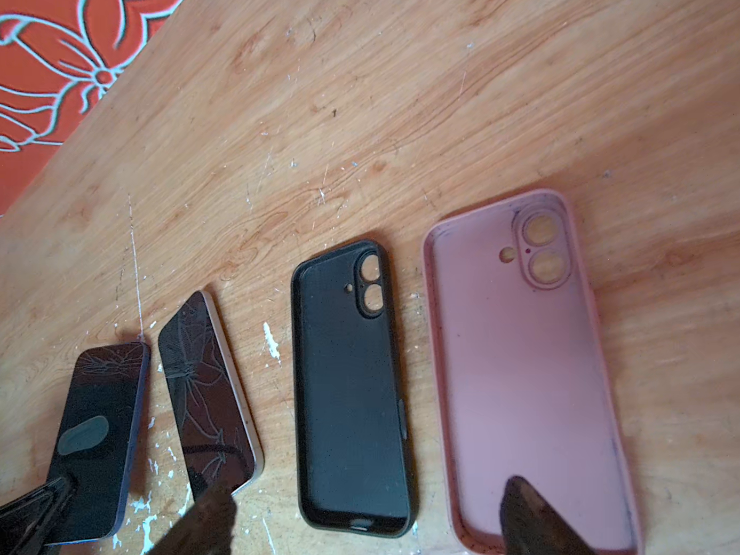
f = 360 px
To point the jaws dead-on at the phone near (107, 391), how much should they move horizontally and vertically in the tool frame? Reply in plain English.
Move the gripper 24.6 centimeters left and 13.6 centimeters down.

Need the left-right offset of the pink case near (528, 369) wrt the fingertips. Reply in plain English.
Roughly 7.2 centimeters right.

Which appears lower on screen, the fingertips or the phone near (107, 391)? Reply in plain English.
In the shot, the fingertips appear lower than the phone near (107, 391).

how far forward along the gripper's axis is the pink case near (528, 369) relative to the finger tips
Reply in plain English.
Roughly 7.2 centimeters ahead of the tips.

